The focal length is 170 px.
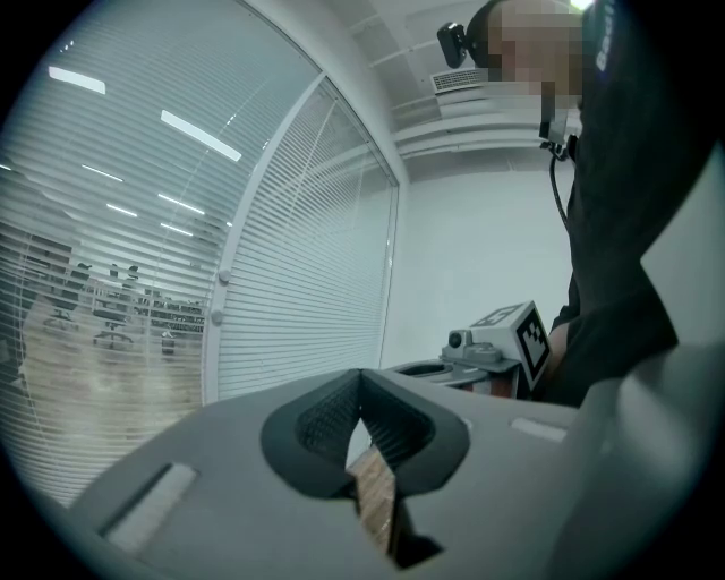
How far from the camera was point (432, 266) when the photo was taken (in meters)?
1.141

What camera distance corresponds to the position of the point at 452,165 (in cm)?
130.9

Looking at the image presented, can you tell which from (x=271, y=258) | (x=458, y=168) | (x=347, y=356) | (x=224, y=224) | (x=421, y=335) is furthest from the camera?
(x=458, y=168)

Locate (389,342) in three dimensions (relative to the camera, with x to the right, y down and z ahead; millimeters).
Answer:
(170, 358, 1071)

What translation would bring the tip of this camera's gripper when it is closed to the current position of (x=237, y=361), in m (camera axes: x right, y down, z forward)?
(-0.328, 0.137, 0.249)

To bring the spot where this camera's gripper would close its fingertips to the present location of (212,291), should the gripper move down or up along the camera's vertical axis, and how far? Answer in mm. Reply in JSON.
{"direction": "up", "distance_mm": 44}

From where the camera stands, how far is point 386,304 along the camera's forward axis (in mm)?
1069

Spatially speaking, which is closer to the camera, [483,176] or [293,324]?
[293,324]

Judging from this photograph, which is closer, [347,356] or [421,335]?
[347,356]

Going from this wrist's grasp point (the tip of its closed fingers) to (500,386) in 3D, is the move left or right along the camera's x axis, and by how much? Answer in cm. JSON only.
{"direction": "right", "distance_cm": 10.7}

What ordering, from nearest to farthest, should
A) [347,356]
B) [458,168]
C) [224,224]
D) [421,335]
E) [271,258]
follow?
[224,224], [271,258], [347,356], [421,335], [458,168]

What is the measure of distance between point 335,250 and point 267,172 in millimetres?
376

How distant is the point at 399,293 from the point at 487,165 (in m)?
1.444

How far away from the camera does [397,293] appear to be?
1162mm

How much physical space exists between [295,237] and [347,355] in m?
0.543

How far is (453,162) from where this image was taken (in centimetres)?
131.2

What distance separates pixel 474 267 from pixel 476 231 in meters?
0.287

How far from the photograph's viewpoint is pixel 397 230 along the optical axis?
1.195m

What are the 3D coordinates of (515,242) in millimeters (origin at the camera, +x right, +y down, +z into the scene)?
(1044, -305, 917)

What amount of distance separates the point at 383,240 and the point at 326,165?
1.876 ft

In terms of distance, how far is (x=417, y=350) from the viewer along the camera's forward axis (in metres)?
1.021

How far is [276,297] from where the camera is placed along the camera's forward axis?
1.528ft

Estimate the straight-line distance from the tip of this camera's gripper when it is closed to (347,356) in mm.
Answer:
691

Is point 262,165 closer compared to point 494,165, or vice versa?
point 262,165

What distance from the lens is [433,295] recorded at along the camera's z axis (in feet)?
3.551

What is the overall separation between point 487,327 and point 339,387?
0.145 metres

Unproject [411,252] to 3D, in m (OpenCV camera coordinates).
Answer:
(0.366, -0.267, 1.240)
